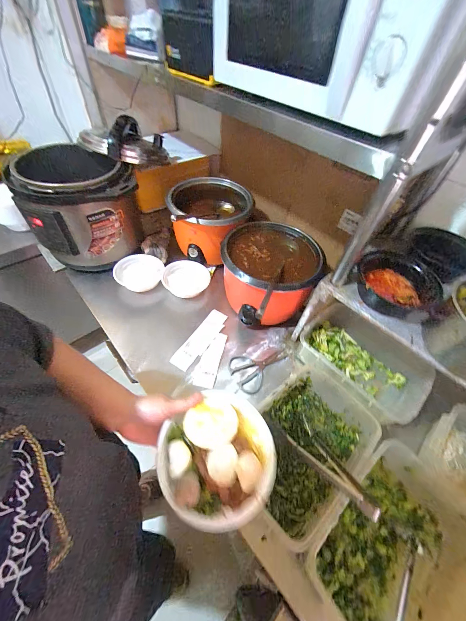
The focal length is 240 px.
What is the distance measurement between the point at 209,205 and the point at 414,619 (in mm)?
1148

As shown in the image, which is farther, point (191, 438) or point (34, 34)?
point (34, 34)

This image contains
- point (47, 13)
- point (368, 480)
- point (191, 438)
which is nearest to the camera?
point (191, 438)

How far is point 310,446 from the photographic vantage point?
1.779 ft

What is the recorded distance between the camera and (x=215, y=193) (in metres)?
0.922

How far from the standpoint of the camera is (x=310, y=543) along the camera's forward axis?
1.313 feet

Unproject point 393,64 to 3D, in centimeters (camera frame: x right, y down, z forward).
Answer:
(22.3, -34.2, 33.5)

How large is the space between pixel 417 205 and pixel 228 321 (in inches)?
23.67

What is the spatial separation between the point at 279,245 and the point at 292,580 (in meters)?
0.762

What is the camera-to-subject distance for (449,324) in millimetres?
446

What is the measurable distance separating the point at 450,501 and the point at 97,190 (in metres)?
1.115

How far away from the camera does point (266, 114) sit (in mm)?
501

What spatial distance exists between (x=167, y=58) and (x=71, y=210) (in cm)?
48.6

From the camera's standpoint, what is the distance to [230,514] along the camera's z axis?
306 mm

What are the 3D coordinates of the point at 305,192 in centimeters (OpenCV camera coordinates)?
(26.3, -42.5, 87.1)

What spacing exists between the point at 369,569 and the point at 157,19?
4.705ft

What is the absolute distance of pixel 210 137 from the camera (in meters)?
1.009

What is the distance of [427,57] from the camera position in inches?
12.61

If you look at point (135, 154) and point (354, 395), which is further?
point (135, 154)

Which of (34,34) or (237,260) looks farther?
(34,34)

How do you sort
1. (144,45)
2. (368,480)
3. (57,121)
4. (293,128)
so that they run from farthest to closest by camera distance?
(57,121), (144,45), (368,480), (293,128)

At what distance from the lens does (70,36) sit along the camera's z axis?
883mm

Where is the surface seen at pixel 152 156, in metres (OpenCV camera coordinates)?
(-0.268, -0.511, 0.801)
